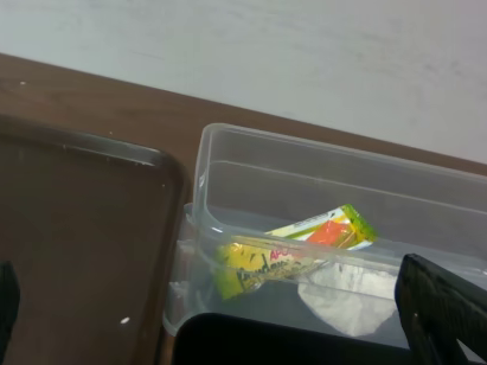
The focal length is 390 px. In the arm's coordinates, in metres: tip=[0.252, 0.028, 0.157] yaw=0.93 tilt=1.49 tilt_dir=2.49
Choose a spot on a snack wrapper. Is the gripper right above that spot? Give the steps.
Snack wrapper: pixel (338, 229)
Spot straight below the gripper: below the picture
Error right in the picture: about 0.133 m
Error up in the picture: about 0.181 m
Picture right, in the arm's axes = (cos(yaw), sin(yaw)) = (cos(0.93), sin(0.93)) = (0.598, 0.802)
Picture up, in the arm's axes = (-sin(yaw), cos(yaw)) = (-0.802, 0.598)
Move = error right * picture right + error up * picture up = 0.133 * (0.598, 0.802) + 0.181 * (-0.802, 0.598) = (-0.066, 0.215) m
Goal = tip + move = (0.252, 0.028) + (-0.066, 0.215) = (0.186, 0.243) m
Length of the move = sqrt((-0.066)^2 + 0.215^2) = 0.225 m
Lined up (within 0.02 m)? 0.225 >= 0.02, so no
